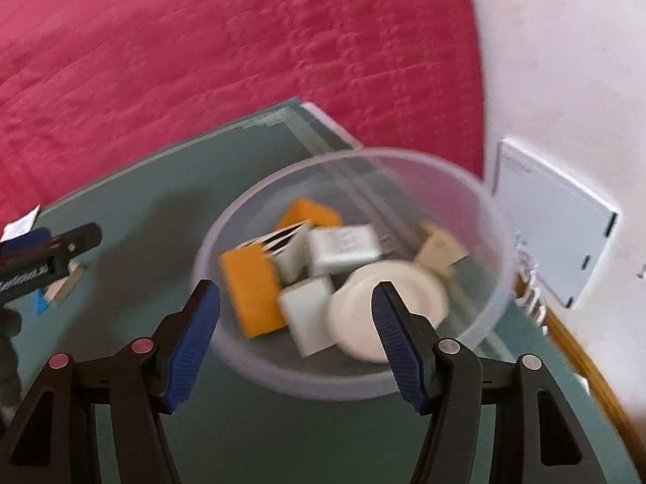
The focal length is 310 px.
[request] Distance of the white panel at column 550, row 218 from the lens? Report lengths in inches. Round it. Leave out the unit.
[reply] 22
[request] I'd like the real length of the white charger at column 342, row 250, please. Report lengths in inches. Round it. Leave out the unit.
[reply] 2
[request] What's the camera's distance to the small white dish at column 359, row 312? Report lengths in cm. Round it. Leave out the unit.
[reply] 16
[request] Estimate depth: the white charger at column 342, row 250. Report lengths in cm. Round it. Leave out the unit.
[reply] 19
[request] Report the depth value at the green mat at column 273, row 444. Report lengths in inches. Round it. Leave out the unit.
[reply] 5
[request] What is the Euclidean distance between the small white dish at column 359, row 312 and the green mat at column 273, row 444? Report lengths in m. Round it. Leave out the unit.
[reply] 0.09
